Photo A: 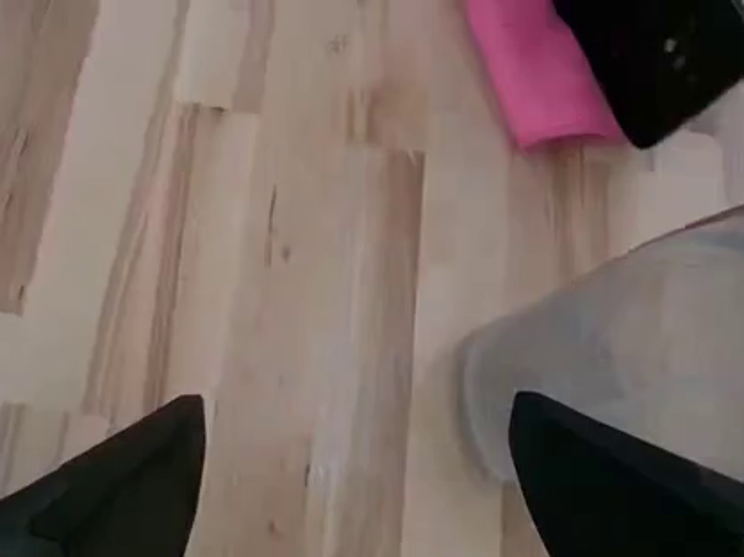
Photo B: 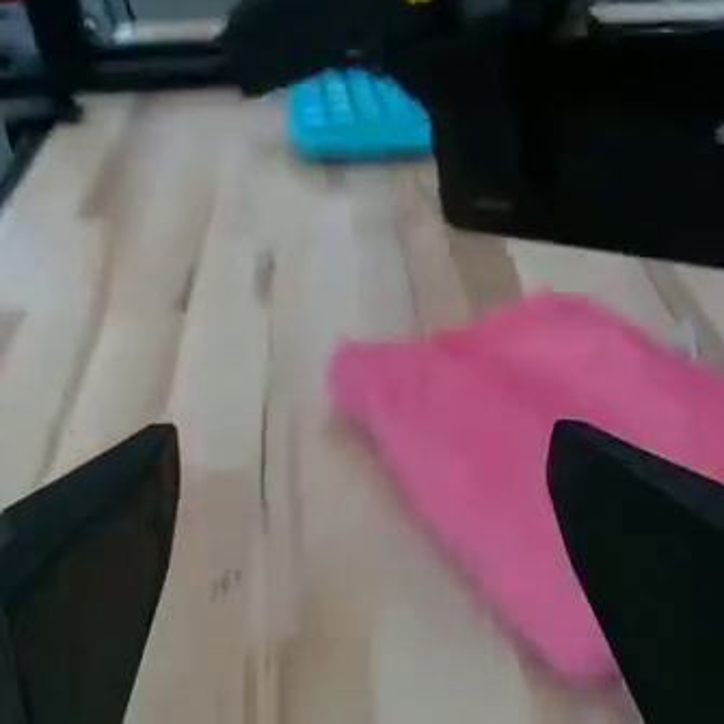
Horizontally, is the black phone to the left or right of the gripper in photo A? right
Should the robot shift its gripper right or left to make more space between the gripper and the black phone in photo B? left
